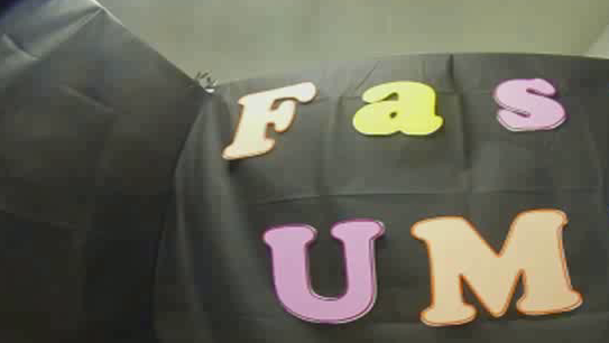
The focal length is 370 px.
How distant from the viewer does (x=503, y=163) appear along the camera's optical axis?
728 millimetres

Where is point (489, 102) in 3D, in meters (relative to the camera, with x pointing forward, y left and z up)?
(0.838, -0.471, 0.228)

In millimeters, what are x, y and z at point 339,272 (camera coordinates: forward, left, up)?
(766, -72, -258)

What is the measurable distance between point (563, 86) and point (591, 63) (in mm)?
170

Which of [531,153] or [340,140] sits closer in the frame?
[531,153]

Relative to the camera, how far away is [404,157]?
2.772 feet

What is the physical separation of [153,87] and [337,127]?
2.088ft

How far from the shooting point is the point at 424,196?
759mm

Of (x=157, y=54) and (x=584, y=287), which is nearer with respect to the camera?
(x=584, y=287)

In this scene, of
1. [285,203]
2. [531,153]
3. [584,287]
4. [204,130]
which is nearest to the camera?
[584,287]

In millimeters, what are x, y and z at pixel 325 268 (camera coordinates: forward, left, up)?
(784, -43, -250)

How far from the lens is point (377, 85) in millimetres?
1041

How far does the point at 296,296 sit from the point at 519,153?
66.2 centimetres

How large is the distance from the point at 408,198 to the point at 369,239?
0.453 feet

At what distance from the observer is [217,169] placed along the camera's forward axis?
42.88 inches

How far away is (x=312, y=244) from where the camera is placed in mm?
823

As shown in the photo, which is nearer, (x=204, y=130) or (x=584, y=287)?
(x=584, y=287)

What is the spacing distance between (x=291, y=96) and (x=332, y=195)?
468 mm

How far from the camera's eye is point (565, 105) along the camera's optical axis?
0.737 meters

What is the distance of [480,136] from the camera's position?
0.793 meters

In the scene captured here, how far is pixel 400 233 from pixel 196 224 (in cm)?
60.4

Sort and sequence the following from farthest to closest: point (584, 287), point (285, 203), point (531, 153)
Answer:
point (285, 203)
point (531, 153)
point (584, 287)

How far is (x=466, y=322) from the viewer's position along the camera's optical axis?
601 millimetres
